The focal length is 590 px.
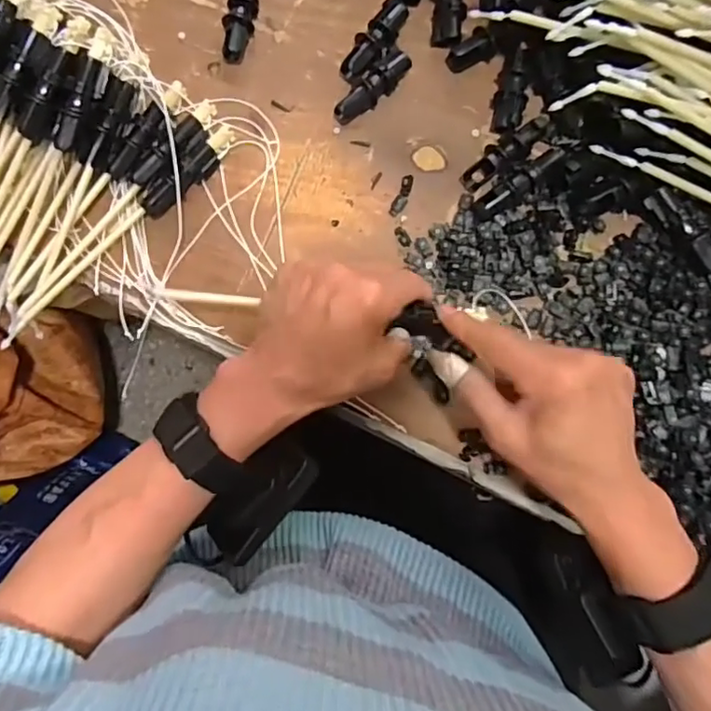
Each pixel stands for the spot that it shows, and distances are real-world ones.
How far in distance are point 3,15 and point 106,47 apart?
0.074 m

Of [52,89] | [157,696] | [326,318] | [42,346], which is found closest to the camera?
[157,696]

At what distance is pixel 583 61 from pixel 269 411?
0.328 meters

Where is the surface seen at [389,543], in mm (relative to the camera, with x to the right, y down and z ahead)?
(18, 113, 396)

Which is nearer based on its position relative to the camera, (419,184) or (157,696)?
(157,696)

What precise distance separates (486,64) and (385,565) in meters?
0.360

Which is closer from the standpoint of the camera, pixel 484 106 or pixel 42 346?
pixel 484 106

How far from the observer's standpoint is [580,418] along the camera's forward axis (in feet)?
1.036

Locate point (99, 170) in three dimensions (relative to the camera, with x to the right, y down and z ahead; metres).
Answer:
(-0.188, -0.137, 0.394)

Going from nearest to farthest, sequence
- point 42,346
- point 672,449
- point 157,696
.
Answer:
1. point 157,696
2. point 672,449
3. point 42,346

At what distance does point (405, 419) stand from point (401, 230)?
0.135 m

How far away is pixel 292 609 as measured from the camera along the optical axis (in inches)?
10.88

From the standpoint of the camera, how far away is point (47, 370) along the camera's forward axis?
769mm

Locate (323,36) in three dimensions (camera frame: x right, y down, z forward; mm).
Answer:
(-25, -250, 424)

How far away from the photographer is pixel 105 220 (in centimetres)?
40.8

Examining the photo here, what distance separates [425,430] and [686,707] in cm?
18.5

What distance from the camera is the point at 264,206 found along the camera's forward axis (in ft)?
1.383

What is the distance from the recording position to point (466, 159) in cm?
42.9

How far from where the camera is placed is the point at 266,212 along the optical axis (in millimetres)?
422

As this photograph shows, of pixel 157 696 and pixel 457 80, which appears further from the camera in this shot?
pixel 457 80

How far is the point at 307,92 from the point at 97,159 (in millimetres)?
166

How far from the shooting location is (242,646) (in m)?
0.242

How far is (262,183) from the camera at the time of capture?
0.421 meters
